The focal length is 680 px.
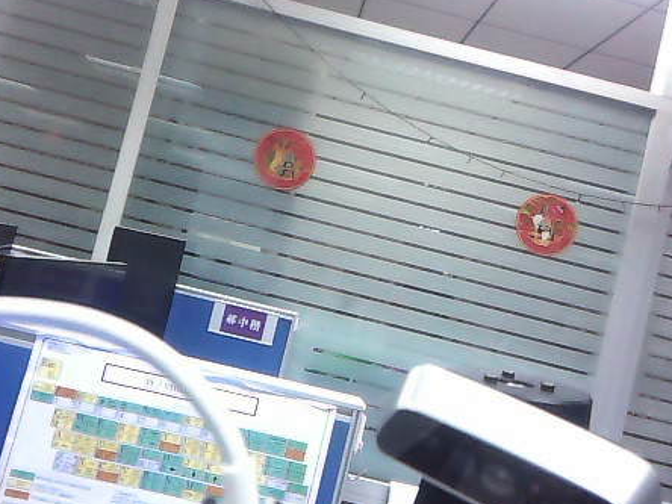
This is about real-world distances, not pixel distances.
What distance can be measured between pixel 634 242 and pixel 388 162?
1.963 feet

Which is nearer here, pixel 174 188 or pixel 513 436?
pixel 513 436

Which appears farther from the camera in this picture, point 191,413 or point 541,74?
point 541,74

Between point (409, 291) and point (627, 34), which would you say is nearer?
point (409, 291)

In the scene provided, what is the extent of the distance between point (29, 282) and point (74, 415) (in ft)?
1.120

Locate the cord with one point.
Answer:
(117, 333)

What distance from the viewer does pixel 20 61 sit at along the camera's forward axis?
159.2 cm

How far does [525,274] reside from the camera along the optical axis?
5.321 feet

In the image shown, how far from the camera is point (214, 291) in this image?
160.4 centimetres

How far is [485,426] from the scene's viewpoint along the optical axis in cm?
18.8

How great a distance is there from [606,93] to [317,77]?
673 millimetres

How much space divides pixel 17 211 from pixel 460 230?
1038mm

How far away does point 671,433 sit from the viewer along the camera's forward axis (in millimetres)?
1632

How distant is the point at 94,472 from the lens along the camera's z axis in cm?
59.8

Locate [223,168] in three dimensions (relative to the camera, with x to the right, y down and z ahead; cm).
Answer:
(-26.6, -19.6, 160.4)

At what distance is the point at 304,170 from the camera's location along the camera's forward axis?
5.284 feet

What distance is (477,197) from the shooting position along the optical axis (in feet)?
5.323

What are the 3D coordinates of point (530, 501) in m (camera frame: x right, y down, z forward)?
(0.051, 0.066, 0.186)
